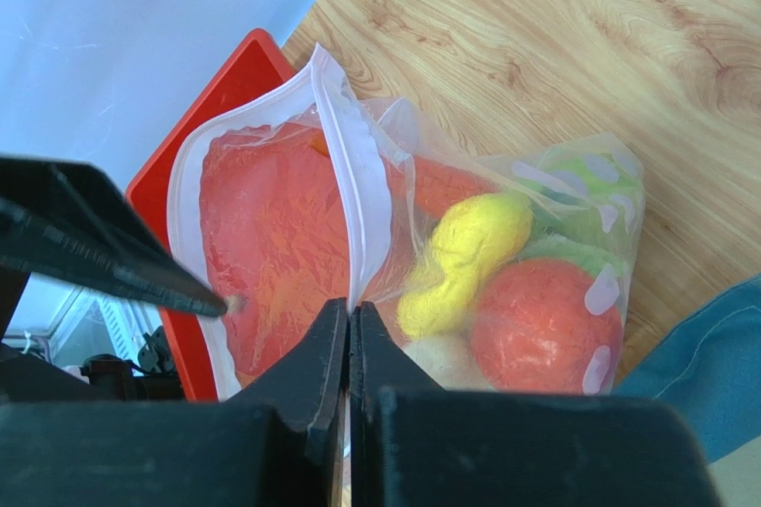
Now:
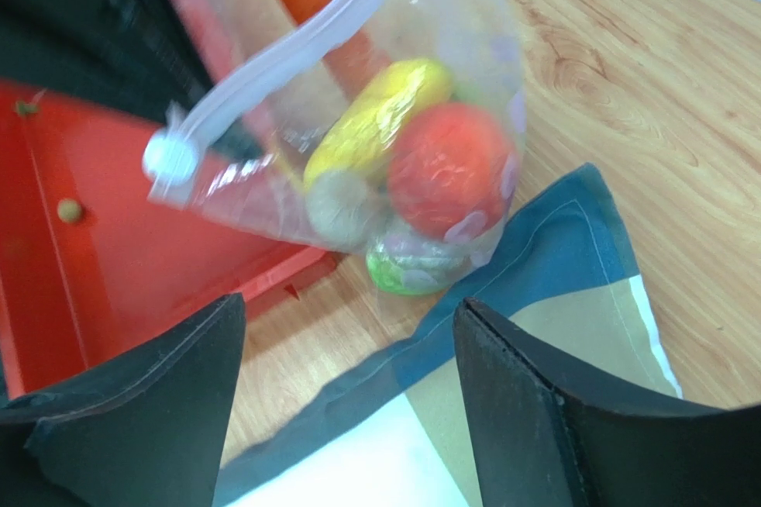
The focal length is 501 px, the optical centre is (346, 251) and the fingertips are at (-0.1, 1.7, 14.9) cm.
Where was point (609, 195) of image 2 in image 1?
out of view
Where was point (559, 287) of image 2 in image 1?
[740, 437]
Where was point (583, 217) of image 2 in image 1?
out of view
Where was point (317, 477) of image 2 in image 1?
out of view
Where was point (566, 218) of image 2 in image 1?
[742, 326]
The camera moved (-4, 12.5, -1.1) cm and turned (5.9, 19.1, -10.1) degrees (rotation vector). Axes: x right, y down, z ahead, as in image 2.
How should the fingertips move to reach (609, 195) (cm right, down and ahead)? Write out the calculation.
Same point in image 1: out of view, so can't triangulate
Depth ≈ 32.0 cm
Right of the camera = (x - centre x) · depth / focal length = (609 - 346) · 32.0 / 501 = 16.8 cm
Down from the camera = (y - centre y) · depth / focal length = (195 - 251) · 32.0 / 501 = -3.6 cm
From the fingertips = (right, down, depth) - fingertips = (16.8, -3.6, 32.0) - (-0.1, 1.7, 14.9) = (16.9, -5.3, 17.1) cm
Would the fingertips close on that exact spot? no
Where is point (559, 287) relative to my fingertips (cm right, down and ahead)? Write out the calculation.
Same point in image 1: (740, 437)
Lens distortion: small
Without the rotation = (740, 437) rotated by (-5.9, -19.1, 10.1) degrees = (495, 507)
Disparity in y = 507 - 287 = 220 px
Pixels from centre = 507 - 251 = 256 px
Depth = (focal length · move down - pixels from centre · move ahead) / disparity = (501 · 12.5 - 256 · (-1.1)) / 220 = (6262.5 - (-281.6)) / 220 = 6544.1 / 220 = 29.7 cm
Right of the camera = (x - centre x) · depth / focal length = (559 - 346) · 29.7 / 501 = 12.6 cm
Down from the camera = (y - centre y) · depth / focal length = (287 - 251) · 29.7 / 501 = 2.1 cm
From the fingertips = (right, down, depth) - fingertips = (12.6, 2.1, 29.7) - (-0.1, 1.7, 14.9) = (12.7, 0.4, 14.8) cm
Would the fingertips close on that exact spot? no
